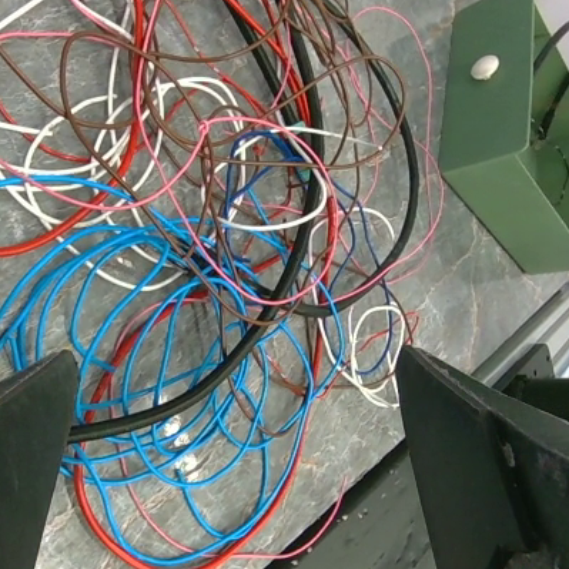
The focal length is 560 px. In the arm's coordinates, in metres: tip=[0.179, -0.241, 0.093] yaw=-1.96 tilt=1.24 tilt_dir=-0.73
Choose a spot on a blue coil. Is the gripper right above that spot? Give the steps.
Blue coil: at (120, 364)
Where the gripper would land: (84, 380)
Offset right in the picture ≈ 0.015 m
Offset up in the picture ≈ 0.006 m
Picture right, in the arm's axes = (cos(yaw), sin(yaw)) = (cos(-1.96), sin(-1.96)) = (-0.379, -0.925)
Picture up, in the arm's axes = (-sin(yaw), cos(yaw)) = (0.925, -0.379)
Move = offset right · picture right + offset up · picture up = 0.015 · (-0.379, -0.925) + 0.006 · (0.925, -0.379) = (0.000, -0.016) m
Goal = tip + move = (0.179, -0.241) + (0.000, -0.016) = (0.179, -0.257) m
Length of the move = √(0.000² + (-0.016)²) = 0.016 m
Lined up (within 0.02 m)? 0.016 < 0.02, so yes
